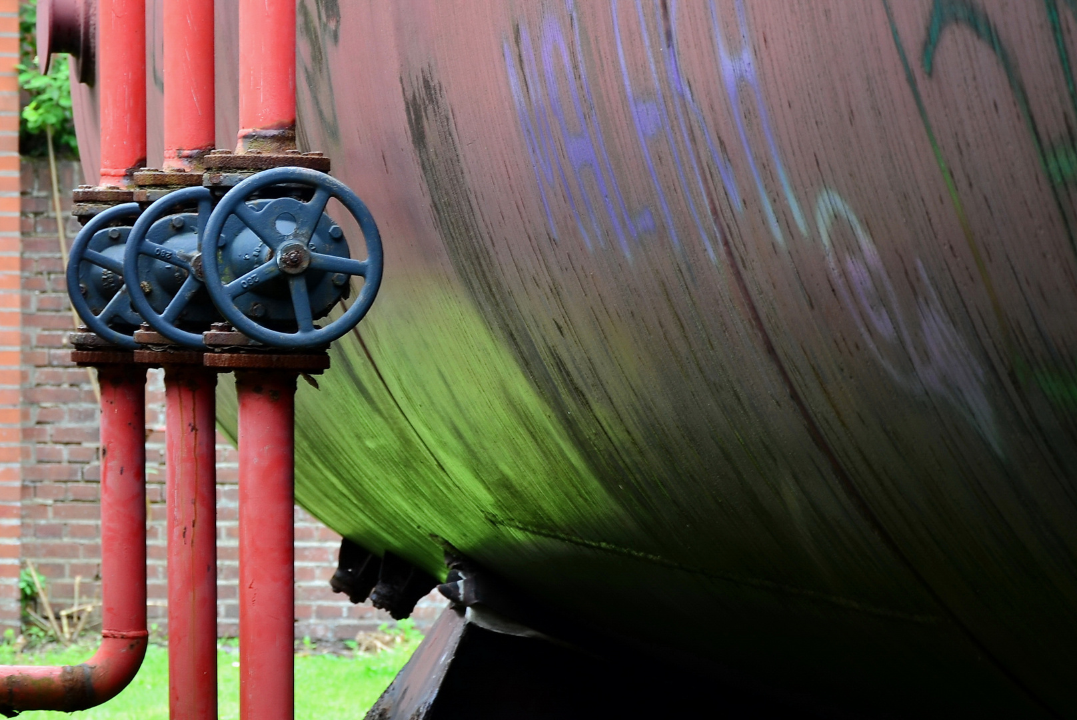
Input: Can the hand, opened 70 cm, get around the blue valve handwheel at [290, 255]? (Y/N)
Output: Y
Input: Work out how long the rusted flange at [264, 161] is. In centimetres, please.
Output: Somewhere around 20 cm.
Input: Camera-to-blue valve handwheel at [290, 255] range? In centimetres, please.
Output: Somewhere near 305 cm.
